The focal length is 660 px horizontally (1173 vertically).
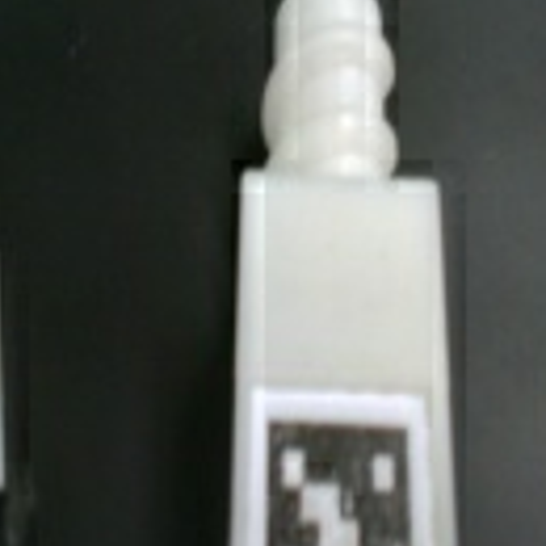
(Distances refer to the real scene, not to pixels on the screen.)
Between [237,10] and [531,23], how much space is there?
0.212 ft

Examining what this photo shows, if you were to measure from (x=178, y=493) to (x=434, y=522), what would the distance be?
0.049 meters

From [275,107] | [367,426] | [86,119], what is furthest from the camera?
[86,119]

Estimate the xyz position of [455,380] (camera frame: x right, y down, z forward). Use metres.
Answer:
(0.035, 0.011, 0.127)

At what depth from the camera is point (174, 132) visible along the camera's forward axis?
5.35 inches

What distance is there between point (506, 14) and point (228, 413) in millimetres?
79

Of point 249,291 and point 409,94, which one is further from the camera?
point 409,94

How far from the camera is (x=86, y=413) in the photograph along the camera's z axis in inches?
4.85

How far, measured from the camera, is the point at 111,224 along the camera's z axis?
13.1 cm

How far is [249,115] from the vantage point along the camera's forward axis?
5.42 inches

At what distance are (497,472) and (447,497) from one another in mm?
37

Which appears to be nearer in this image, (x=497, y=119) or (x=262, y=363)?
(x=262, y=363)

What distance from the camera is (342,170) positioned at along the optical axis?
0.346 feet

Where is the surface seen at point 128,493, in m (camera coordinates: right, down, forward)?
(-0.026, 0.022, 0.120)

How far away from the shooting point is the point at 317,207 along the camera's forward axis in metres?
0.100

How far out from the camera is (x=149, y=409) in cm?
12.4

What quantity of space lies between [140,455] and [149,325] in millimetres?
14

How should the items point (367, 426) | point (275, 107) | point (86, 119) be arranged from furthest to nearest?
1. point (86, 119)
2. point (275, 107)
3. point (367, 426)

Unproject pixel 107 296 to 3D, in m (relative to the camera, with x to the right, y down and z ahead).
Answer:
(-0.032, 0.002, 0.128)

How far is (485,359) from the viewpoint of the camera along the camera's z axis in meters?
0.128

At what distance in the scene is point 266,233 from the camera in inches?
3.89

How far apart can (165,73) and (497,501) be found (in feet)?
0.264

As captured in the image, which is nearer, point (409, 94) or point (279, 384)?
point (279, 384)
